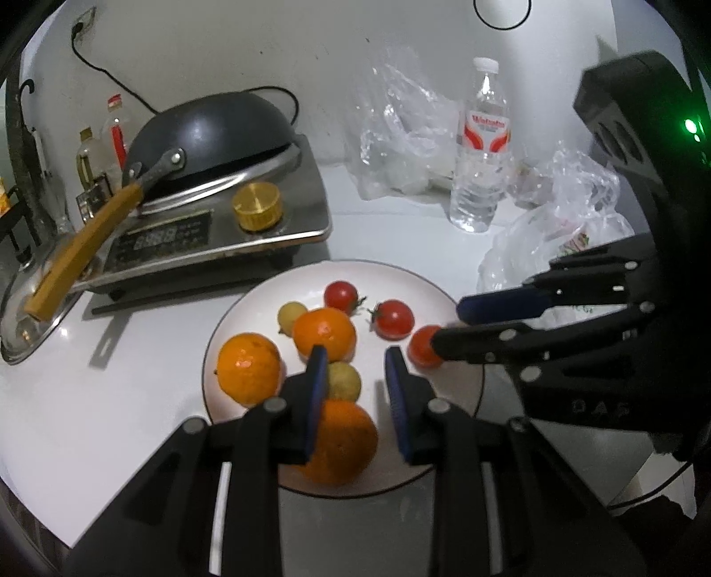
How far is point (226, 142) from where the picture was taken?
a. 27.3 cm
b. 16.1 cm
a.

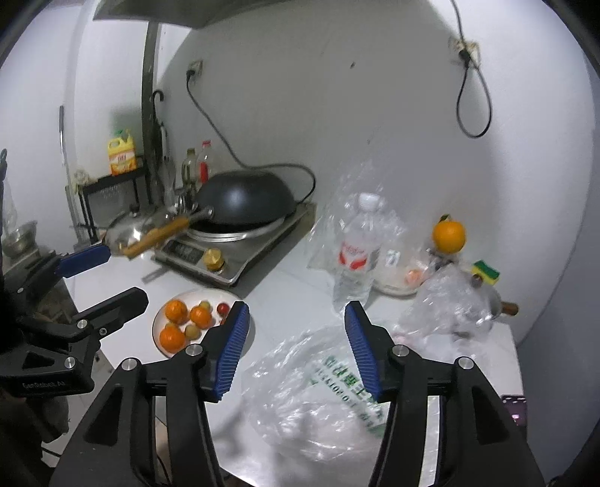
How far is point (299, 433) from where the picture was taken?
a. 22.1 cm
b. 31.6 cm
a.

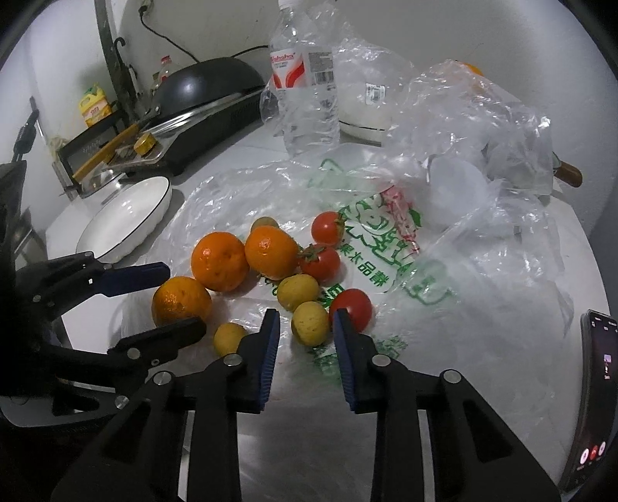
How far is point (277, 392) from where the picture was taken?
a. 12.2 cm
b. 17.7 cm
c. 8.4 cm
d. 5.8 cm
a.

